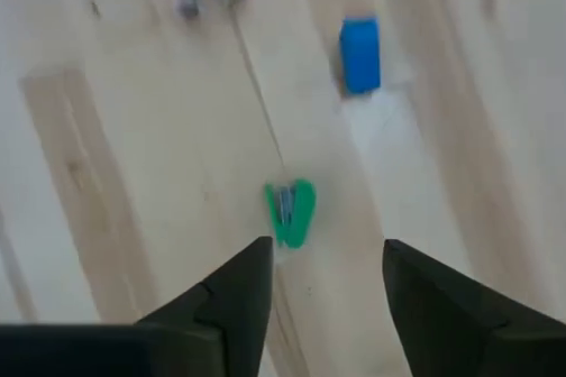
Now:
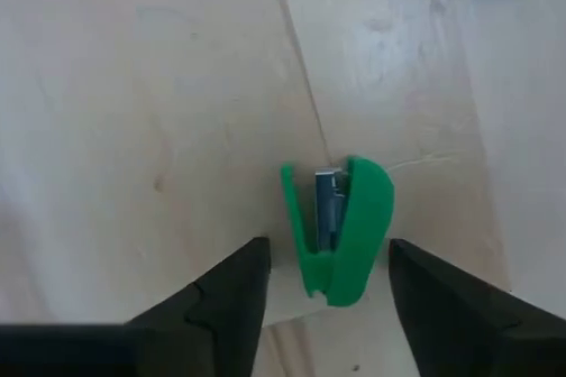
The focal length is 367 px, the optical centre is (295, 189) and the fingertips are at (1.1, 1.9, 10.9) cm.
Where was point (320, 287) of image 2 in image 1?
[284, 239]
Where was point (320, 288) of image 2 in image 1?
[284, 240]
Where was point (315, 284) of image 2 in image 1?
[281, 238]
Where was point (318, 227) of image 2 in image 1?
[282, 212]
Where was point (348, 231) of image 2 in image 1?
[296, 212]
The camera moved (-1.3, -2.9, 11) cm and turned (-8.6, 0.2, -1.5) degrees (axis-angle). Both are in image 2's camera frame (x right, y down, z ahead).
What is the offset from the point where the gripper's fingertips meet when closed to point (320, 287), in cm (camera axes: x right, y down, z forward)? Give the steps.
Match in image 1: (284, 239)
Lens distortion: small
Without the rotation = (284, 239) rotated by (8.6, -0.2, 1.5) degrees = (282, 183)
Disparity in y = 183 - 287 = -104 px
Pixels from centre = 183 - 189 = -6 px
Depth = (focal length * move down - pixels from centre * move ahead) / disparity = (367 * (-2.9) - (-6) * 11) / (-104) = (-1064.3 - (-66)) / (-104) = -998.3 / (-104) = 9.6 cm
Right of the camera = (x - centre x) * depth / focal length = (320 - 295) * 9.6 / 367 = 0.7 cm
Down from the camera = (y - centre y) * depth / focal length = (287 - 189) * 9.6 / 367 = 2.6 cm
From the fingertips = (right, down, depth) - fingertips = (0.7, 2.6, 9.6) - (1.1, 1.9, 10.9) = (-0.4, 0.7, -1.3) cm
Is that point where the fingertips would close? yes
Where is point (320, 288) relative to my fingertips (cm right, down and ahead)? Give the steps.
Match in image 1: (284, 240)
Lens distortion: small
Without the rotation = (284, 240) rotated by (8.6, -0.2, 1.5) degrees = (282, 184)
Disparity in y = 184 - 288 = -104 px
Pixels from centre = 184 - 189 = -5 px
Depth = (focal length * move down - pixels from centre * move ahead) / disparity = (367 * (-2.9) - (-5) * 11) / (-104) = (-1064.3 - (-55)) / (-104) = -1009.3 / (-104) = 9.7 cm
Right of the camera = (x - centre x) * depth / focal length = (320 - 295) * 9.7 / 367 = 0.7 cm
Down from the camera = (y - centre y) * depth / focal length = (288 - 189) * 9.7 / 367 = 2.6 cm
From the fingertips = (right, down, depth) - fingertips = (0.7, 2.6, 9.7) - (1.1, 1.9, 10.9) = (-0.4, 0.7, -1.2) cm
Is that point where the fingertips would close? yes
